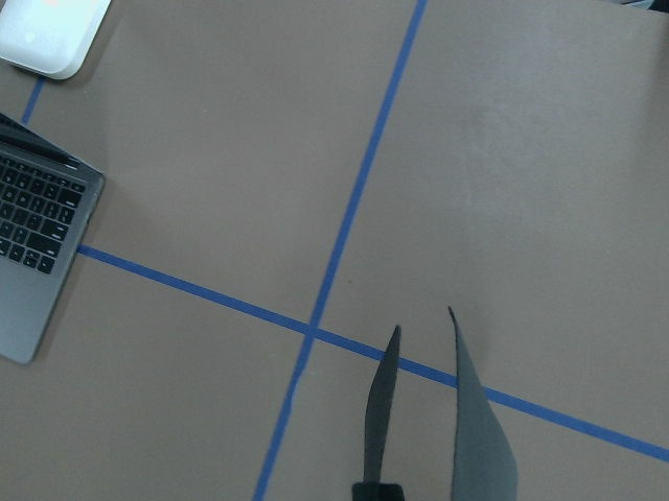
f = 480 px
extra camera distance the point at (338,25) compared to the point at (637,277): 3.2 in
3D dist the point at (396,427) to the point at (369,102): 12.4 in
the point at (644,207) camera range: 17.1 in
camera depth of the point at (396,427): 17.2 in
